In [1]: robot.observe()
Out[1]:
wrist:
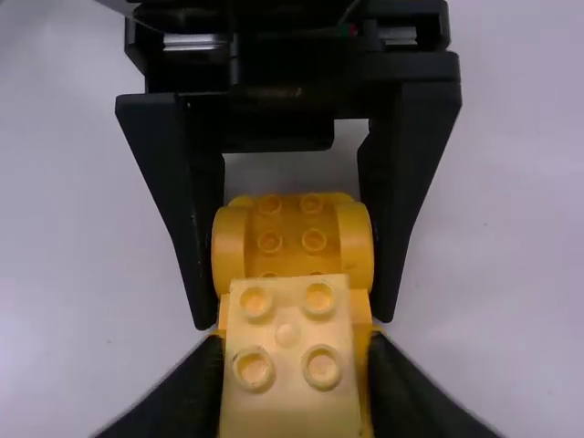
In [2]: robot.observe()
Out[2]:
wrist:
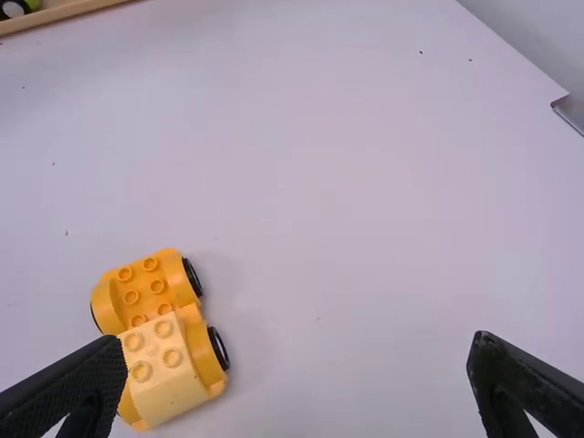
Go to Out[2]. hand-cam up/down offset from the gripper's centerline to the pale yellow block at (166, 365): down by 2.6 inches
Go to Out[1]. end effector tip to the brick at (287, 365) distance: 0.4 inches
